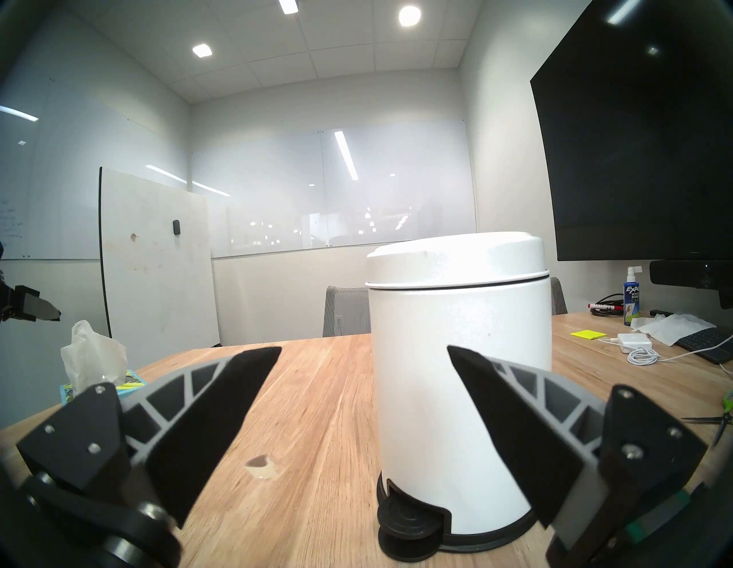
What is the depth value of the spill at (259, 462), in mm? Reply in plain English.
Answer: 347 millimeters, roughly.
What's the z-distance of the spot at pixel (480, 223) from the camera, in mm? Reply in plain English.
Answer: About 2585 millimeters from the camera.
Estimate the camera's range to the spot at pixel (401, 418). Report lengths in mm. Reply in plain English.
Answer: I'd estimate 219 millimeters.
